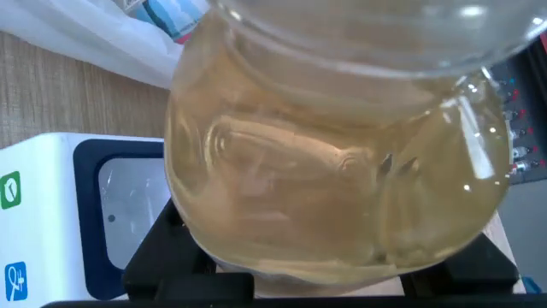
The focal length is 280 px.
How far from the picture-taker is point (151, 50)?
0.187 metres

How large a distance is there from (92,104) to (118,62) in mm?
46

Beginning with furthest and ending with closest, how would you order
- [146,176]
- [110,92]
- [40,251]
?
[110,92] > [146,176] > [40,251]

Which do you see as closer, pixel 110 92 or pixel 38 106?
pixel 38 106

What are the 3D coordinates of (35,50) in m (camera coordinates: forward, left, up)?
(0.191, 0.164, 0.071)

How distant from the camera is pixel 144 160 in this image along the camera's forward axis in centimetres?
17.4

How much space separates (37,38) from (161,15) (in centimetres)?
8.1

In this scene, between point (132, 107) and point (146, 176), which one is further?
point (132, 107)

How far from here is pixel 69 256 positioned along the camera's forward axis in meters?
0.128

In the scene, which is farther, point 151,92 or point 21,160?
point 151,92

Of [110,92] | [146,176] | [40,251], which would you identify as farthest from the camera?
[110,92]

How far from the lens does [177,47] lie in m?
0.204

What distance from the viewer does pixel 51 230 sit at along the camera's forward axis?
12.9cm

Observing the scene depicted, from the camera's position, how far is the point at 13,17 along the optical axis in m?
0.163

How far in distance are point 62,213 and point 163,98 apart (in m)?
0.176

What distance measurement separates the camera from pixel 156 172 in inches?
7.08

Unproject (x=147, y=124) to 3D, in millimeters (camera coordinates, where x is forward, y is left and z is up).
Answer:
(262, 117, 27)

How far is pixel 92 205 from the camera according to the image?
0.143 meters

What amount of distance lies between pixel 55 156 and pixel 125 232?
0.052m

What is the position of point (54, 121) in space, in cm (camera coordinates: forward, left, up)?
(19.0, 15.0, 2.2)

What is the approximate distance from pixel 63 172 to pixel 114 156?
2.6cm

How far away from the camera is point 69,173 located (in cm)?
13.8

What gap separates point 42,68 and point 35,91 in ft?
0.063
